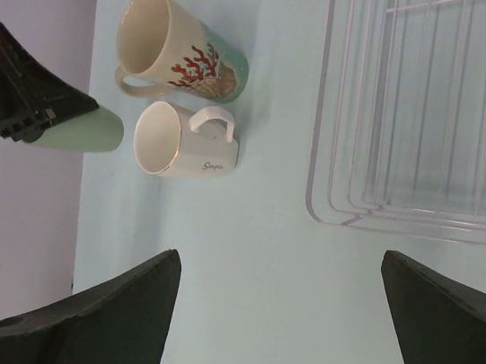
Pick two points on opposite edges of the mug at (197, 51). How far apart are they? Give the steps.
Real span ≈ 14.8 cm
Edge pixels: (117, 46), (242, 54)
Apparent span = √((242 − 117)² + (54 − 46)²) = 125 px
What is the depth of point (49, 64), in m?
0.682
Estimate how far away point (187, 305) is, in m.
0.525
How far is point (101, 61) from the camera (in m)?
0.660
